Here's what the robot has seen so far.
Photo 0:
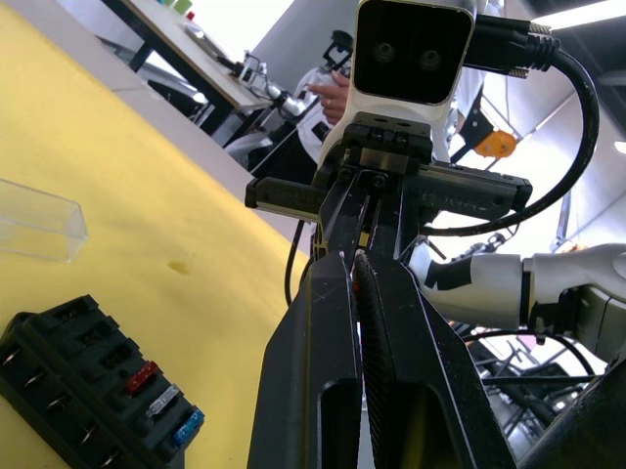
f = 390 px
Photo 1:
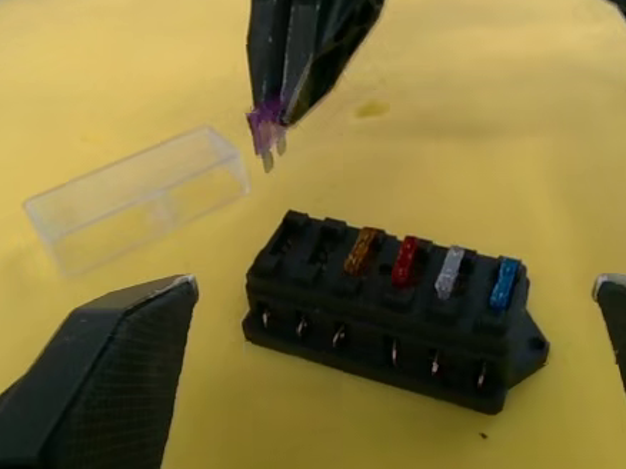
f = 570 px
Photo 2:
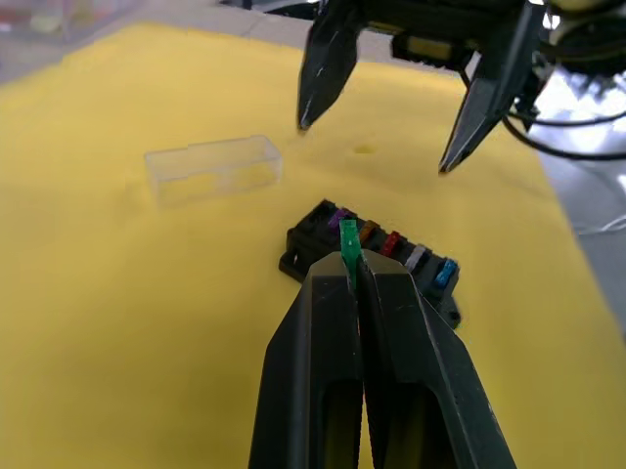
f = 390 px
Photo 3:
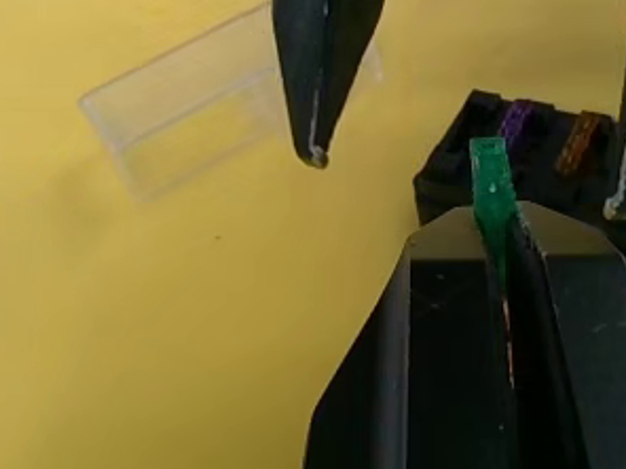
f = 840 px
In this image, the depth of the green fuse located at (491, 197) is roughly 9.3 cm.
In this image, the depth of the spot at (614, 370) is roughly 6.4 cm.
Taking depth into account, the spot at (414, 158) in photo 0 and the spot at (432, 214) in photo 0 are 2.8 cm apart.
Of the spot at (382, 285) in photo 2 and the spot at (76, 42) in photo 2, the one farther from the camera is the spot at (76, 42) in photo 2.
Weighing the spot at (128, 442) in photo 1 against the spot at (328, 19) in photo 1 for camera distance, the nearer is the spot at (128, 442) in photo 1.
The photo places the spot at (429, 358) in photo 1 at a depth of 18.4 cm.
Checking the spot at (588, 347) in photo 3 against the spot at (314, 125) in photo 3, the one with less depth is the spot at (588, 347) in photo 3.
